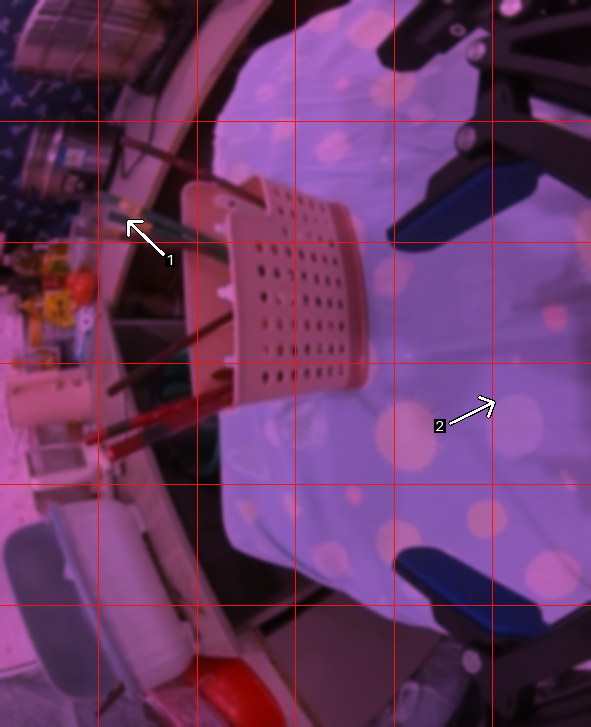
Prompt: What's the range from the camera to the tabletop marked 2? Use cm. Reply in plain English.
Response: That's 24.9 centimeters.

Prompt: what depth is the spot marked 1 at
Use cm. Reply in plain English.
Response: Looks like 25.2 centimeters.

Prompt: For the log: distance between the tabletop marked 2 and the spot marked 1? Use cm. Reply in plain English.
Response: approx 31.7 centimeters

